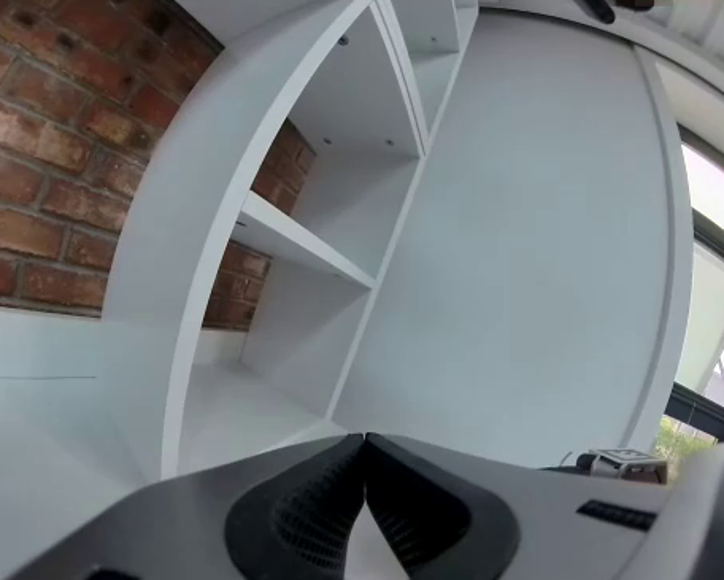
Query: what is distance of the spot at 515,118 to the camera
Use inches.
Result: 26.8
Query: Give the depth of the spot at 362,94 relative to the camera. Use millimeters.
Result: 295
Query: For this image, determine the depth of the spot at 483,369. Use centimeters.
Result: 58.6
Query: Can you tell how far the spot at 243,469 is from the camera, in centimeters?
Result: 6.3
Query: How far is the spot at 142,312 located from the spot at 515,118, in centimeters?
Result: 108.8
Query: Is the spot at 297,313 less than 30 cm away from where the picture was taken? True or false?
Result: False.
